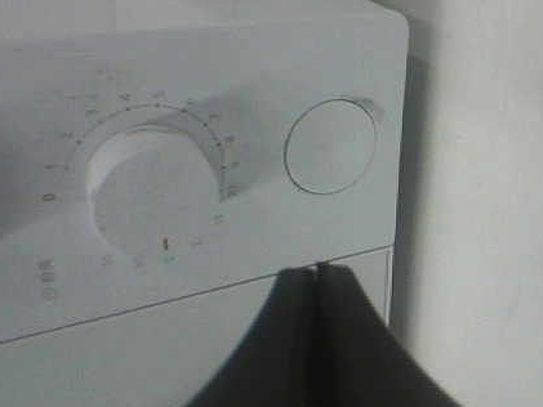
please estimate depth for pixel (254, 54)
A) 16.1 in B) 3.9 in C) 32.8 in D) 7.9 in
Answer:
D) 7.9 in
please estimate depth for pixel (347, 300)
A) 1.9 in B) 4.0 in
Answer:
B) 4.0 in
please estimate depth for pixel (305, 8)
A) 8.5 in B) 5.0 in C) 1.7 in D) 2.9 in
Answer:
A) 8.5 in
